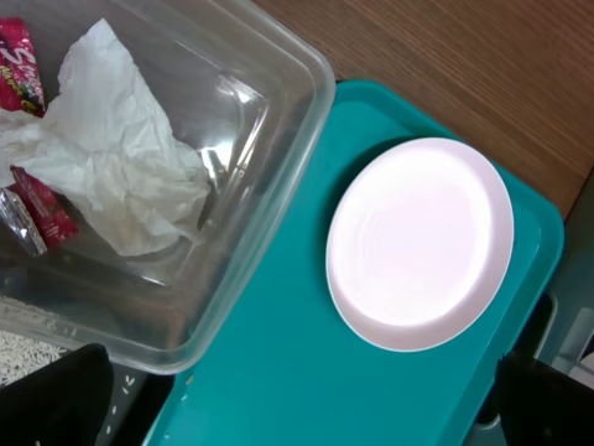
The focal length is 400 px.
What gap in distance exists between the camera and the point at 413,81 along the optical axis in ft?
1.10

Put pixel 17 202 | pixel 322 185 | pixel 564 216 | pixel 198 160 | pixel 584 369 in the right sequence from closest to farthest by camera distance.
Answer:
pixel 17 202, pixel 198 160, pixel 322 185, pixel 584 369, pixel 564 216

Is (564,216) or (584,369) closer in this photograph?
(584,369)

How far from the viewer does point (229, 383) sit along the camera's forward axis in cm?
33.3

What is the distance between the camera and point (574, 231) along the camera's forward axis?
40.6cm

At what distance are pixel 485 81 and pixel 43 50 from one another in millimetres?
344

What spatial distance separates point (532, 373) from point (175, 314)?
0.27 meters

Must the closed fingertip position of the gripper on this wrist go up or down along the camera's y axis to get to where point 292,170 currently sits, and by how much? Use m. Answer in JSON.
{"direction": "up", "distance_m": 0.062}

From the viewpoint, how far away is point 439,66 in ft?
1.11

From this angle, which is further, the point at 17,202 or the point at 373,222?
the point at 373,222

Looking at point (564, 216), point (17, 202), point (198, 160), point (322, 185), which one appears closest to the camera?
point (17, 202)

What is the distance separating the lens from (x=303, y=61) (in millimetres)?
204

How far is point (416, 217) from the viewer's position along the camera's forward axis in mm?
350

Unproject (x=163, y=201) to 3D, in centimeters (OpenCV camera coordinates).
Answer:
(-8.6, -1.4, 26.1)

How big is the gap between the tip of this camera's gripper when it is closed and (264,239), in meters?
0.12

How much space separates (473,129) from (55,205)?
1.101 ft

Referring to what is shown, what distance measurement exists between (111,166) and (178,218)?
0.05 m

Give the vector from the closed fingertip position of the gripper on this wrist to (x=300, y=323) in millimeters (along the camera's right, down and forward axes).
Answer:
(2, 52, 247)

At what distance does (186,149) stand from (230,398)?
8.12 inches

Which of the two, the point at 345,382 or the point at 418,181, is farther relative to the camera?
the point at 345,382

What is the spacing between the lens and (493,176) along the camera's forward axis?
346mm

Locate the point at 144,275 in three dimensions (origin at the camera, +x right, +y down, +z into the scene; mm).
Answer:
(-112, 38, 296)

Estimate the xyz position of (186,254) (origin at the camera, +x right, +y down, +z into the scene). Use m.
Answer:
(-0.082, 0.024, 0.301)

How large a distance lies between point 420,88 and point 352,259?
6.13 inches

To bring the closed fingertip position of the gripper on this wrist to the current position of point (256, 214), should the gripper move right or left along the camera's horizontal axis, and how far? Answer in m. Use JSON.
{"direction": "left", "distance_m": 0.023}

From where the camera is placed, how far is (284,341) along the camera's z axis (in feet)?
1.12

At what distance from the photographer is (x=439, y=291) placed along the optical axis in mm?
373
